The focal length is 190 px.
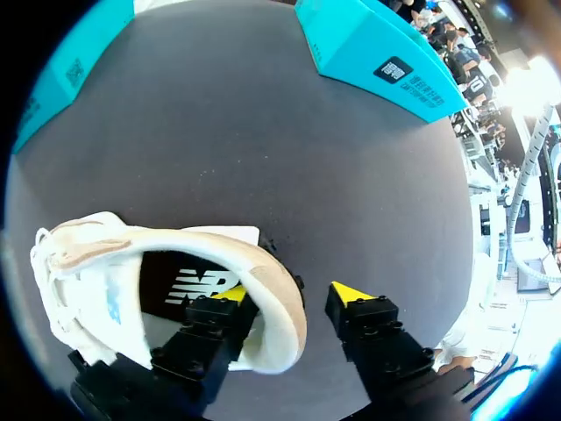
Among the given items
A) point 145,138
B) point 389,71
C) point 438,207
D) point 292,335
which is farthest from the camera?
point 438,207

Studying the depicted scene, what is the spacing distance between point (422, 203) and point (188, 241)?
36.2 centimetres

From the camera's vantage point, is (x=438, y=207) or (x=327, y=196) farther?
(x=438, y=207)

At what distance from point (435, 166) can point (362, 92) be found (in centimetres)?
24.6

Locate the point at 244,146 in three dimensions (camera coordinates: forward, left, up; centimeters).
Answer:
(17.4, 4.9, 7.1)

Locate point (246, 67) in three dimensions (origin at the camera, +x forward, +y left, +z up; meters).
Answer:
(0.179, 0.061, 0.194)

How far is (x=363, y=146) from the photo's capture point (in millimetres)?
234

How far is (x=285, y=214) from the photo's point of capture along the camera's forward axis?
185mm

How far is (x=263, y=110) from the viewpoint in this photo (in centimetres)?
18.4

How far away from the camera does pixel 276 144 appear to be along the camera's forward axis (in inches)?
7.35

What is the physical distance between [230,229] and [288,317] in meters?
0.105

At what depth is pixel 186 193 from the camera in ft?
0.493

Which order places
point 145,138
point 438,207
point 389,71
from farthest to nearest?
point 438,207
point 389,71
point 145,138

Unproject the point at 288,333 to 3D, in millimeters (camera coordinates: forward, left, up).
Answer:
(68, 2, -51)

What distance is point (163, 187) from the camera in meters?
0.142

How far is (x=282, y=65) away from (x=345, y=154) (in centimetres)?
16.1

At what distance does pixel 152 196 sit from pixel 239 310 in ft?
0.453

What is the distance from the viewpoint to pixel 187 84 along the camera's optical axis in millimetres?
150

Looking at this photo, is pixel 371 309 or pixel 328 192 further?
pixel 328 192

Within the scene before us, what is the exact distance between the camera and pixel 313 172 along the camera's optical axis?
0.658ft

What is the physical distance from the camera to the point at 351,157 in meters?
0.224

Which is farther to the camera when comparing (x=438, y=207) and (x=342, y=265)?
(x=438, y=207)

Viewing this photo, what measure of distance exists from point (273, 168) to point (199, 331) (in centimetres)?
15.8
